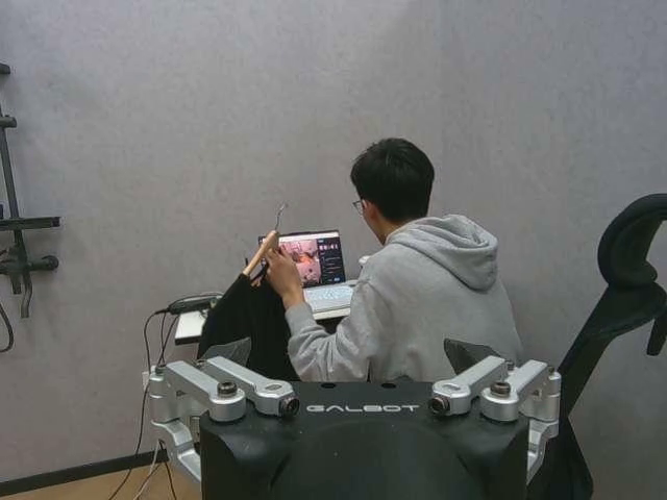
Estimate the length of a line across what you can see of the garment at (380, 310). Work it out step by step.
Physical span: about 49.1 cm
Endpoints: (291, 331), (500, 283)
Apparent span = sqrt((500 - 291)^2 + (331 - 283)^2) = 214 px
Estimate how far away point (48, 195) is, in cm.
155.3
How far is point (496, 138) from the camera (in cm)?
158.8
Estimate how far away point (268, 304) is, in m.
1.01
